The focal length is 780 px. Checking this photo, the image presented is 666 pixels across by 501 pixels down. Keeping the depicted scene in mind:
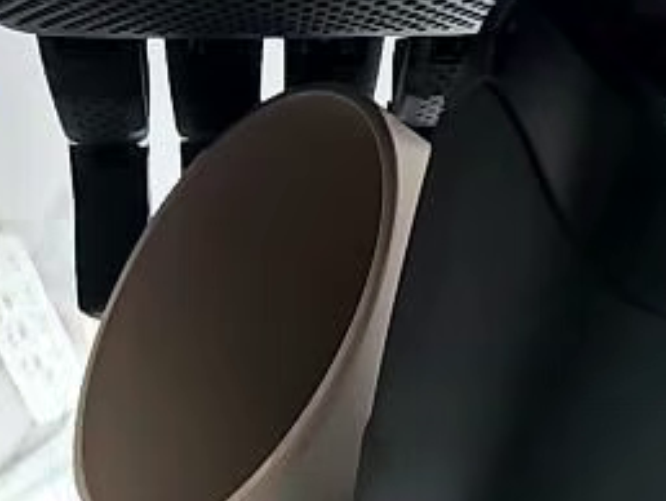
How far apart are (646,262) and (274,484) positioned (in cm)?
6.1

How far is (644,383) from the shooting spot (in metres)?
0.061

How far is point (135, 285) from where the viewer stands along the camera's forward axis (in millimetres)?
144

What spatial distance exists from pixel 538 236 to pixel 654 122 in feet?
0.040

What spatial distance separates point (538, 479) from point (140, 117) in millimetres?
108

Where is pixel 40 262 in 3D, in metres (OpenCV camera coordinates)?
(-0.290, 0.011, 0.757)

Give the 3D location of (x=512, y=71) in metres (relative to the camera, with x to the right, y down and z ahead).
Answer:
(0.014, -0.015, 0.063)

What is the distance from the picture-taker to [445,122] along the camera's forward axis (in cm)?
7.1

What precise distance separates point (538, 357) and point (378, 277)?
37 millimetres

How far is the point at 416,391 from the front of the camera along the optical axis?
78 mm

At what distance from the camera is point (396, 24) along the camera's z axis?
4.32 inches

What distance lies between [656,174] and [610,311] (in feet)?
0.035

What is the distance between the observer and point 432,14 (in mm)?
106

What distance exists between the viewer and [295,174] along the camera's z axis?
5.44 inches

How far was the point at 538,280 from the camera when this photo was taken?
0.203ft

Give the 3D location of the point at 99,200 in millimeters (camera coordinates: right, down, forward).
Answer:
(-48, -10, 155)

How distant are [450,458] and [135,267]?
8.5 cm

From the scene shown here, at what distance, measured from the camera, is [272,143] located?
136 millimetres
